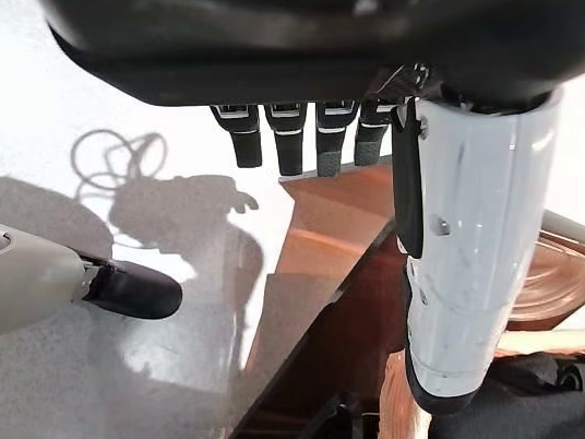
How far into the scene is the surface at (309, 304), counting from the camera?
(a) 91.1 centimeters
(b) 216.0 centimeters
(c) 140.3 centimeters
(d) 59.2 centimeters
(d) 59.2 centimeters

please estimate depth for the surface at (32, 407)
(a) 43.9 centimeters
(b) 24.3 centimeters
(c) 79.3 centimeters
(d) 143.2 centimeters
(a) 43.9 centimeters

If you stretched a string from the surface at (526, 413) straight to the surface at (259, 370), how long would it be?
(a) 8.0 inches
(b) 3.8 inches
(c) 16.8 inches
(c) 16.8 inches

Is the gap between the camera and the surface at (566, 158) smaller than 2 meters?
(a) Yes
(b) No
(a) Yes

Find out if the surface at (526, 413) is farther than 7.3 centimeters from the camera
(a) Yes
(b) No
(a) Yes

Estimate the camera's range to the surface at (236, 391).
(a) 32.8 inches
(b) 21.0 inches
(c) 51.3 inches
(b) 21.0 inches

